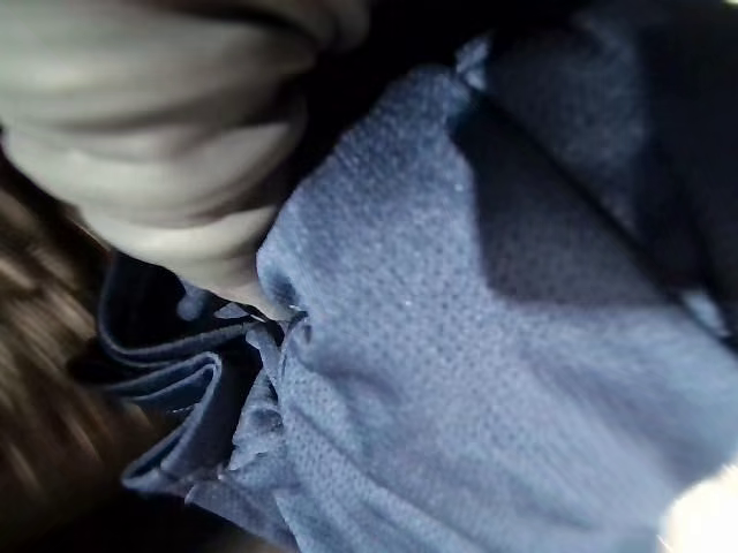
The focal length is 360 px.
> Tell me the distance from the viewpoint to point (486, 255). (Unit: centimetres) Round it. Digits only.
6
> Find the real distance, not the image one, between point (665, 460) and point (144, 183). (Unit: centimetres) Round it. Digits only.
10
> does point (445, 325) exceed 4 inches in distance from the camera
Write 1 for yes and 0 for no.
0
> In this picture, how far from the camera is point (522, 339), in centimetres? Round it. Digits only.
6
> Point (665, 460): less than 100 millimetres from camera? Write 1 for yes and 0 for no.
1
